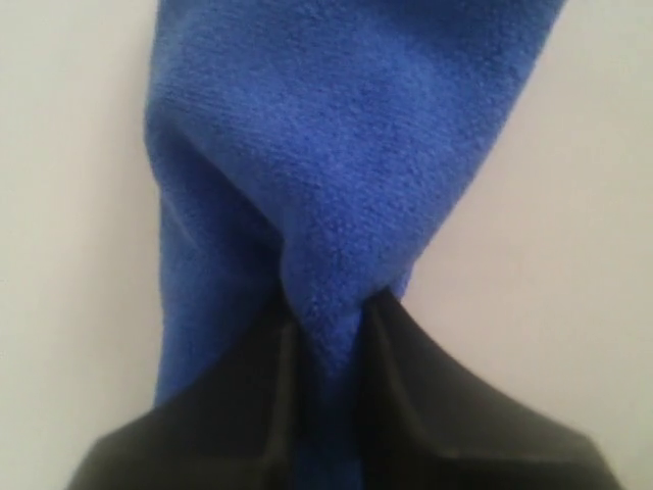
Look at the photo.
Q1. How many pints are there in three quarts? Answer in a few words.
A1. Six pints.

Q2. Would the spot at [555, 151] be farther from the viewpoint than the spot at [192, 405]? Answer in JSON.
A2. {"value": true}

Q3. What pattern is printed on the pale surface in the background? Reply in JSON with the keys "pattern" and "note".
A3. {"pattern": null, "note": "The pale surface has no printed pattern; it looks plain."}

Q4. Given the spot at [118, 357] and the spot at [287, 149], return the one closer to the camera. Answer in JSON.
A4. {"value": "spot at [287, 149]"}

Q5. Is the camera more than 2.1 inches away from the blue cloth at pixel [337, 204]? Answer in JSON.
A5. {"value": true}

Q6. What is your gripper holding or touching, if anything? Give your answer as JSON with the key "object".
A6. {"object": "blue cloth"}

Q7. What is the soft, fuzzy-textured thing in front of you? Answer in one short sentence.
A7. It is a piece of cloth.

